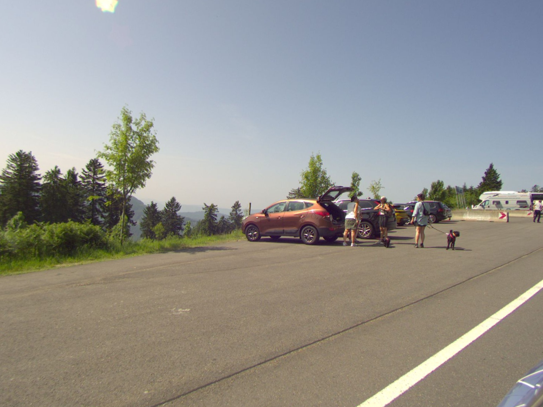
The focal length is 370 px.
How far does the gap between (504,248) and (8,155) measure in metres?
86.4

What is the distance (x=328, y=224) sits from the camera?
43.5ft

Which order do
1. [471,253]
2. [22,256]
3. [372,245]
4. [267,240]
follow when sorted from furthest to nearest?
[267,240] → [372,245] → [471,253] → [22,256]

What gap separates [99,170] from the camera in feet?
38.3

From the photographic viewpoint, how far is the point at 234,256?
10288 mm

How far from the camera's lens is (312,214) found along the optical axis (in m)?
13.5

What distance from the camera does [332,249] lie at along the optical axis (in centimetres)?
1211

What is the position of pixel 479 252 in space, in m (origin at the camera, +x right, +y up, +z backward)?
(5.94, -1.35, -11.40)

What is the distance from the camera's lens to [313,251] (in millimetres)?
11345

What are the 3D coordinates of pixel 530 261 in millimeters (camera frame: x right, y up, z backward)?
(6280, -1361, -9804)

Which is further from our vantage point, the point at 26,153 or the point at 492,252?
the point at 26,153

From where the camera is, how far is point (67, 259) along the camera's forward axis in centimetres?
994

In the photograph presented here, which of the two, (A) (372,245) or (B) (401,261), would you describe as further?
(A) (372,245)

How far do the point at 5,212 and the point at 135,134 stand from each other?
2995 inches

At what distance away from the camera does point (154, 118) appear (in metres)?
12.6

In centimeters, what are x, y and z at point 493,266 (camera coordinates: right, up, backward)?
(492, -135, -886)

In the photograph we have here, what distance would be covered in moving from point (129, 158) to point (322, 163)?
16632 mm

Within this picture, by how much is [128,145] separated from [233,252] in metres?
5.31

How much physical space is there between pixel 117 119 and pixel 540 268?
1213 cm

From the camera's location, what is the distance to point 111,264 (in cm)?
931

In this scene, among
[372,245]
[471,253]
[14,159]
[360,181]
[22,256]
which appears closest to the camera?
[22,256]

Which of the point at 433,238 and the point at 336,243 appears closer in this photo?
the point at 336,243

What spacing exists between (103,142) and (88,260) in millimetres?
4185
